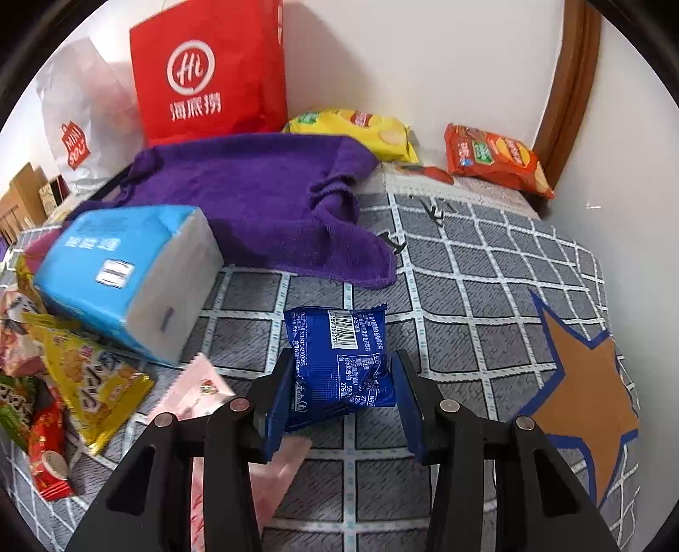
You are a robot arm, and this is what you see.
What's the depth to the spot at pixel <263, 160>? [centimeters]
It's roughly 28.7 centimeters from the lens.
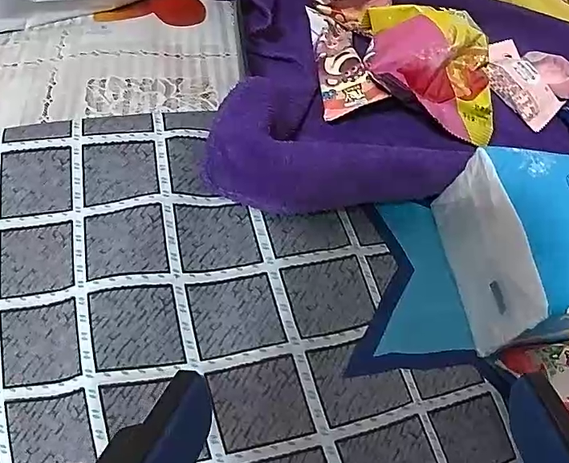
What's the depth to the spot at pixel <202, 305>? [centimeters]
It's roughly 20.4 centimeters from the lens.
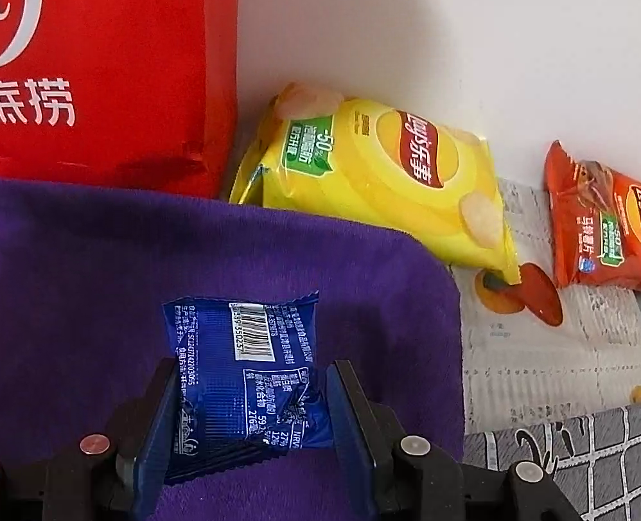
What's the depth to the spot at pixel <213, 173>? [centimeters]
It's roughly 19.9 centimeters from the lens.
